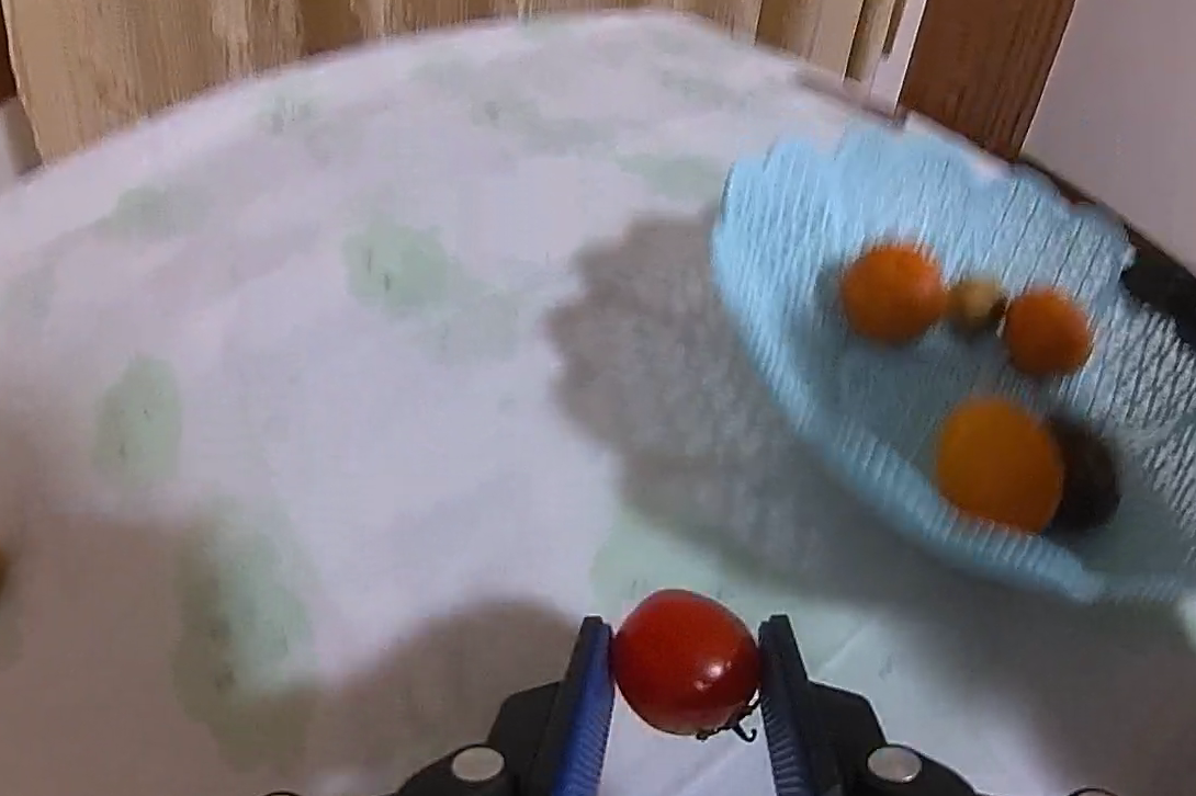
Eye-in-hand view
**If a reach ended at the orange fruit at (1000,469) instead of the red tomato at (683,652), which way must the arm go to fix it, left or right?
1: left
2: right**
1

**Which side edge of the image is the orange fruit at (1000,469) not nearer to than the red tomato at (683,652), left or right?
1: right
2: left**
2

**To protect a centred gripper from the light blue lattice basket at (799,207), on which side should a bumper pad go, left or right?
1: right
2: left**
1

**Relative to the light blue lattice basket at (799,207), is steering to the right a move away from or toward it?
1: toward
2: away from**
1

